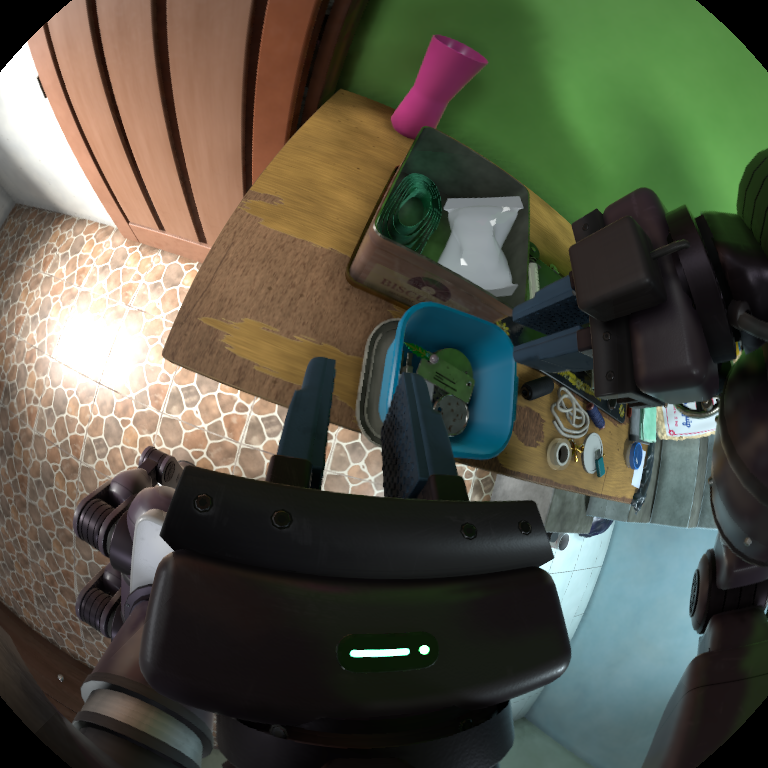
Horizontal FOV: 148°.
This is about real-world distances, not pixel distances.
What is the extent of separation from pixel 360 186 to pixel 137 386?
98.7 cm

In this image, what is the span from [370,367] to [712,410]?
0.563 metres

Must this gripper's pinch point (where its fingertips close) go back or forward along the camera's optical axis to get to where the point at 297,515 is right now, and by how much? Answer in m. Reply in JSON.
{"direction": "back", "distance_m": 0.074}

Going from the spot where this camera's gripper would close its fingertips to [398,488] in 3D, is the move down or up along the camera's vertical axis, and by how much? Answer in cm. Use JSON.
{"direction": "down", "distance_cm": 2.9}

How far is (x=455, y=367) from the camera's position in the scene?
0.290 meters

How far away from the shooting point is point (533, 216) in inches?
16.32

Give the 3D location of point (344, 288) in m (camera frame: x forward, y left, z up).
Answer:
(0.280, 0.039, 0.094)

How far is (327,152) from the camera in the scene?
0.296 meters

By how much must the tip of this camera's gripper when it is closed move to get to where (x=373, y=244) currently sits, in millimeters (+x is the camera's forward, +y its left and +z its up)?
(87, -2, 117)

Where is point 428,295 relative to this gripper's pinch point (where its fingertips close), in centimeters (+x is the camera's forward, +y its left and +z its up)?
(13.5, -5.1, 8.8)

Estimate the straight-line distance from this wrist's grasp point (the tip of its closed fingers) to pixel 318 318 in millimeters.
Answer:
161

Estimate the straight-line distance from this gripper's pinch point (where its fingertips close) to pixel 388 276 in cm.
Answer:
16.1

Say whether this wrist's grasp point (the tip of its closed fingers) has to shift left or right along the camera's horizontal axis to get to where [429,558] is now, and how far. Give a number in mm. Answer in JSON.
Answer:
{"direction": "right", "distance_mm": 20}

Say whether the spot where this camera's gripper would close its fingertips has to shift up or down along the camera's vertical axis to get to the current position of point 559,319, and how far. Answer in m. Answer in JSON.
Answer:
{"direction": "up", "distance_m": 0.047}

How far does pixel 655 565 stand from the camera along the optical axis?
1105mm

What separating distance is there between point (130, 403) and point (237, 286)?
0.922 m

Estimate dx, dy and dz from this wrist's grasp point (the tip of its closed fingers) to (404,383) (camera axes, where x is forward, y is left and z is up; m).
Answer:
(-0.015, -0.018, 0.007)

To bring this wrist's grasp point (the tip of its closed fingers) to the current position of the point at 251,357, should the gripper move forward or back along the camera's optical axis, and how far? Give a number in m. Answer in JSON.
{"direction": "forward", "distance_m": 0.112}

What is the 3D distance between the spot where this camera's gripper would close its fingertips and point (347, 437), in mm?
919

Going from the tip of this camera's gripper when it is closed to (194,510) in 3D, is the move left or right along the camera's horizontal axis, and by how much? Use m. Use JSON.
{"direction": "left", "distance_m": 0.030}
